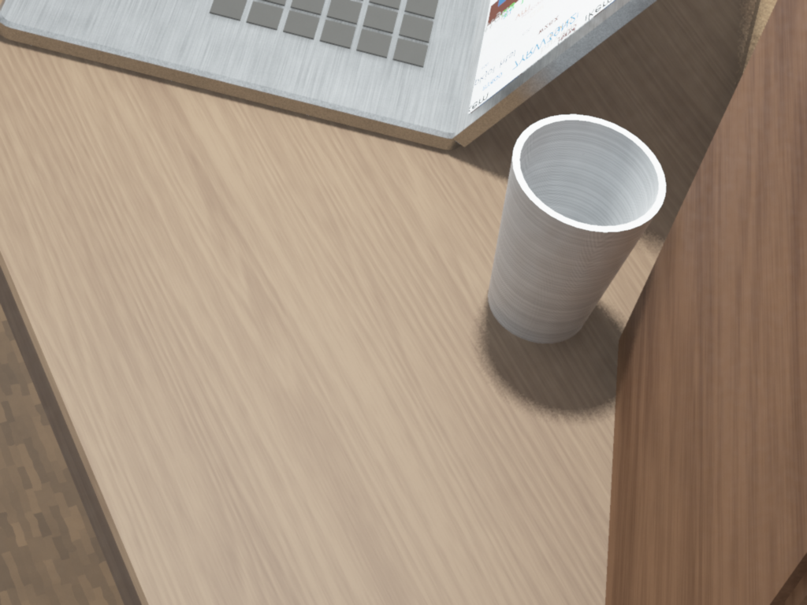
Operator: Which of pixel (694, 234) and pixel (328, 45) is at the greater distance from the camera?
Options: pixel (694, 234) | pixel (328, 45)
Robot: pixel (328, 45)
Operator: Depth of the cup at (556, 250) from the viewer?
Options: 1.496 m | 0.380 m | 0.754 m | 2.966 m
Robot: 0.754 m
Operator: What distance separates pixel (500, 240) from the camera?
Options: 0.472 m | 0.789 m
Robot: 0.789 m
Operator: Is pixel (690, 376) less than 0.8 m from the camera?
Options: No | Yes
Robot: Yes
